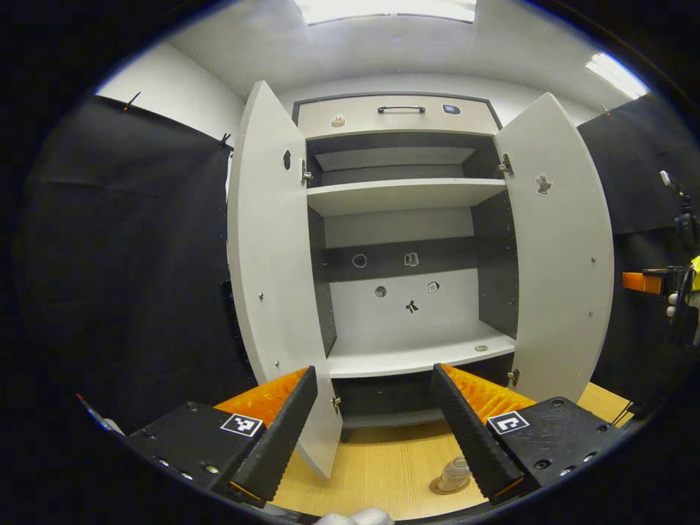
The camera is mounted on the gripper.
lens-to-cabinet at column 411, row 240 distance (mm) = 671
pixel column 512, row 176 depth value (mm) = 382
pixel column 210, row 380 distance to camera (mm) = 740
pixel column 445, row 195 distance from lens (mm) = 517
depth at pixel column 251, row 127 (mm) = 219
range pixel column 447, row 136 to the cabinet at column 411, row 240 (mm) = 356
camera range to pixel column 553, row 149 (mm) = 229
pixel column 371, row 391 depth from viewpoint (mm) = 592
